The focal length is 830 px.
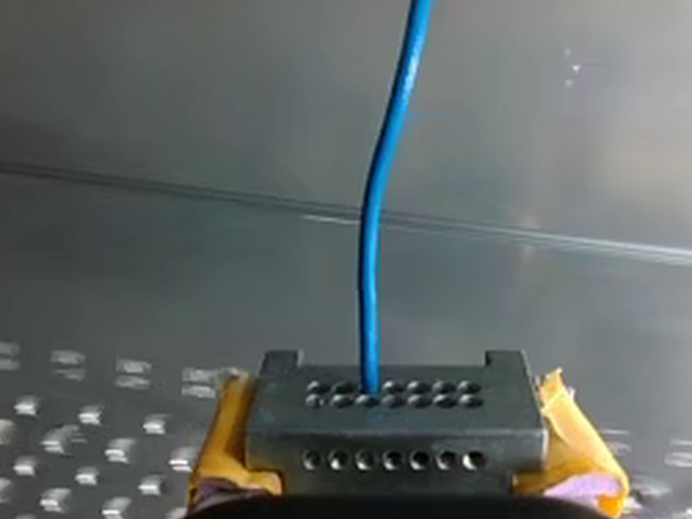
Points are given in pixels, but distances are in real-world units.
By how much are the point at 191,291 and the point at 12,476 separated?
0.085 m

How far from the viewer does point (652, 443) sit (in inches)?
8.90

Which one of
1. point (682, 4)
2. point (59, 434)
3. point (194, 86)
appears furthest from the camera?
point (59, 434)

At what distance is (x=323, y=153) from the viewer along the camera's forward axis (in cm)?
22.3

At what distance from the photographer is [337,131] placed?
0.726 feet

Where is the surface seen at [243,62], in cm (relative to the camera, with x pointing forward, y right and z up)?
(22.1, -2.7, 5.2)

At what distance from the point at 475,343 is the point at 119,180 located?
0.355ft

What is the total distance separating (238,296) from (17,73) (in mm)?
84

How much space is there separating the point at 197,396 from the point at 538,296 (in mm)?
103

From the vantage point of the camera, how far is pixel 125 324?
0.243 m

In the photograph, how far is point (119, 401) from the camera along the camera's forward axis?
0.248 m

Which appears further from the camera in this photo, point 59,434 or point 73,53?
point 59,434

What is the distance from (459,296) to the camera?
226 millimetres

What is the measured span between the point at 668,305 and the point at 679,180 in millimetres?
33

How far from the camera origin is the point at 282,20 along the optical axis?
0.217 m

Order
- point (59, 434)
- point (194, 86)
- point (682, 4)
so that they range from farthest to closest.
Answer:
point (59, 434)
point (194, 86)
point (682, 4)

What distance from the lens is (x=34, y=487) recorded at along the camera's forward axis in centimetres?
25.9

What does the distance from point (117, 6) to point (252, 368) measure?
0.104 meters

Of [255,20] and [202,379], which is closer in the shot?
[255,20]

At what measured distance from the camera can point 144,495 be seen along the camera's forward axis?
0.832 feet

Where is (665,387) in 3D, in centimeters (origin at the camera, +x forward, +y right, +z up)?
(22.2, 8.7, -3.5)

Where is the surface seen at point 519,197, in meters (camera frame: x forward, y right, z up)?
(0.218, 0.046, 0.016)

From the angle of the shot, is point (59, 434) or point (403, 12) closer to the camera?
point (403, 12)
